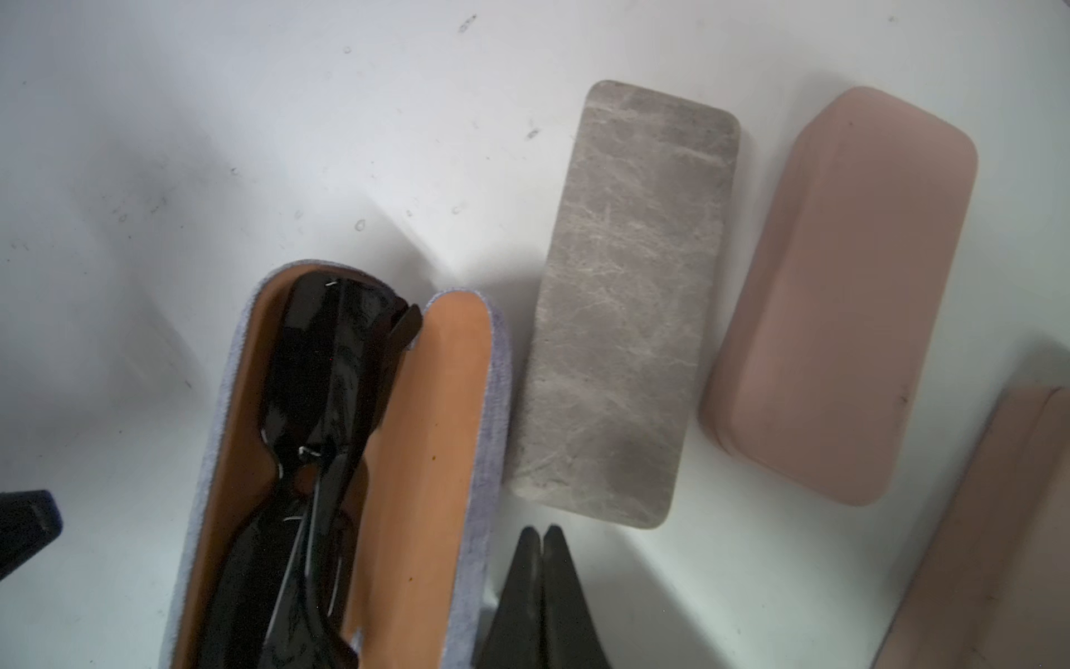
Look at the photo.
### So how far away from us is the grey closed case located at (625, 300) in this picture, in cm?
14 cm.

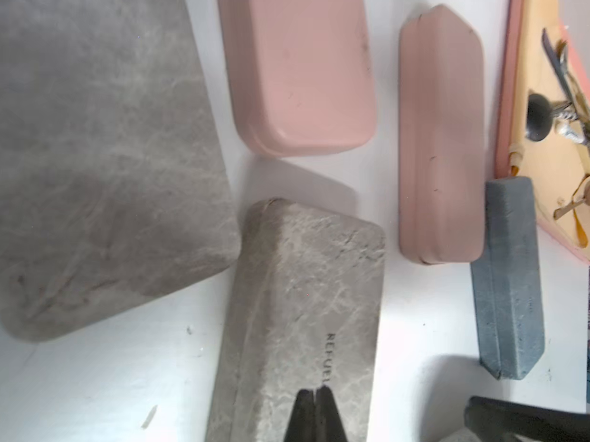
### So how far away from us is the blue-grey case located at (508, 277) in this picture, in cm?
26 cm.

